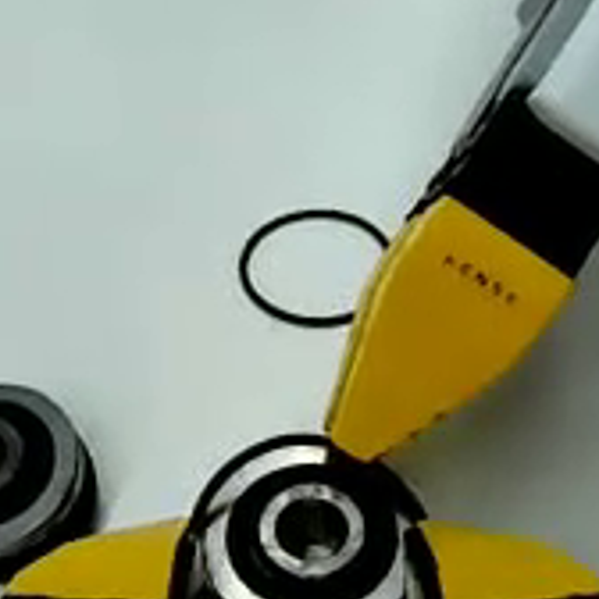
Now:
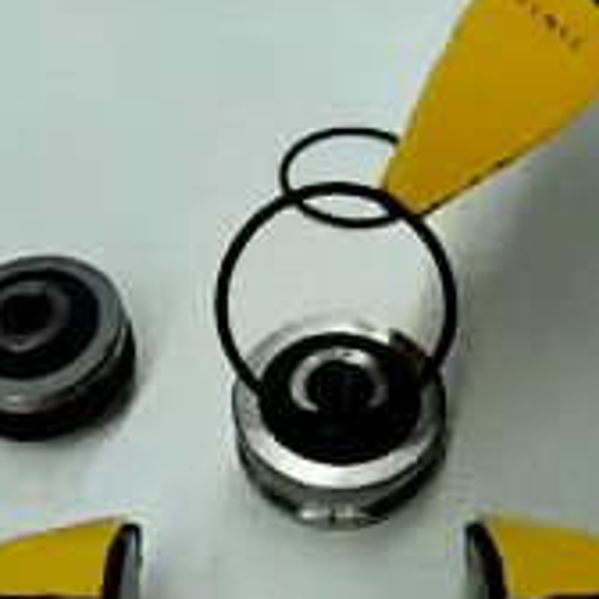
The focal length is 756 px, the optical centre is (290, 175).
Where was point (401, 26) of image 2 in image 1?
[360, 89]
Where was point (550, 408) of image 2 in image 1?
[531, 517]
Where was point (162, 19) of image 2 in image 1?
[111, 93]
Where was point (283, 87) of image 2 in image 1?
[239, 167]
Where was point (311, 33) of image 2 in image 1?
[267, 103]
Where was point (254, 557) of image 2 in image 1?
out of view
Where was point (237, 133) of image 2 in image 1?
[192, 224]
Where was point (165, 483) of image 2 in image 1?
out of view
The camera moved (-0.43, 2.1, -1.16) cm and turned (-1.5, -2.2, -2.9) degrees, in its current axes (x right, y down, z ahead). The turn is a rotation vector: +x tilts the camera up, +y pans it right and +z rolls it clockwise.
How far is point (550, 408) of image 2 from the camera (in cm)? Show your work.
Match in image 1: (531, 517)
Lens distortion: too large to triangulate
Estimated depth ≈ 16.0 cm
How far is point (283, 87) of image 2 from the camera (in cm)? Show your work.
Match in image 1: (239, 167)
Lens distortion: small
Corrected for the turn = (239, 167) rotated by (1.5, 2.2, 2.9) degrees = (269, 145)
Disparity in y = 145 − 87 = 58 px
Pixels from centre = 145 − 175 = -30 px
Depth = (focal length × move down − pixels from centre × move ahead) ÷ disparity = (756 × 2.1 − (-30) × (-1.16)) ÷ 58 = (1587.6 − 34.8) ÷ 58 = 1552.8 ÷ 58 = 26.8 cm
